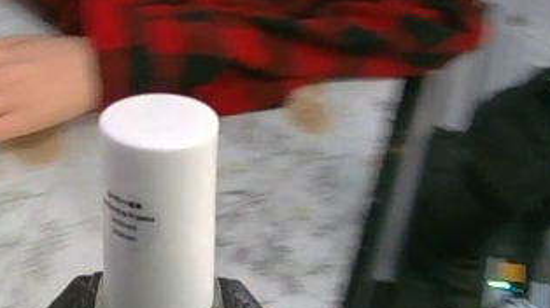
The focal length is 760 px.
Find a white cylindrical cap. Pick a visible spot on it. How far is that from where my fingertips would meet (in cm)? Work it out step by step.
Where the fingertips would meet: pixel (158, 295), depth ≈ 14.9 cm
White cylindrical cap: pixel (158, 126), depth ≈ 9.7 cm
Ahead = object depth - fingertip depth = 9.7 - 14.9 = -5.2 cm
Right of the fingertips ≈ 0.1 cm
Down from the fingertips ≈ -2.8 cm
Total distance = √(ahead² + right² + down²) = √((-5.2)² + 0.1² + (-2.8)²) = 5.9 cm
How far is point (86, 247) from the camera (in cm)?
48.2
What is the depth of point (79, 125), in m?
0.534
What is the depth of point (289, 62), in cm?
59.3
